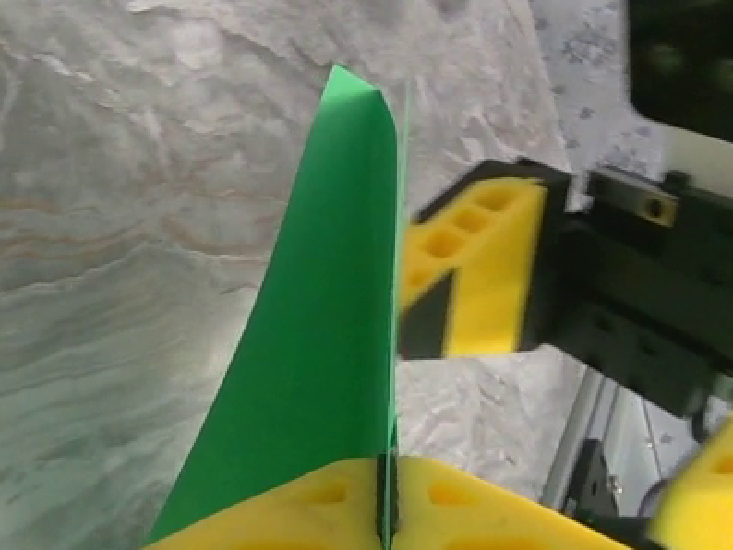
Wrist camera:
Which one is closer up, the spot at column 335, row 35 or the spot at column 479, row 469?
The spot at column 335, row 35
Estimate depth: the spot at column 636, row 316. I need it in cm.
22.4 cm
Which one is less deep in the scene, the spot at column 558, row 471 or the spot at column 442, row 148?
The spot at column 442, row 148
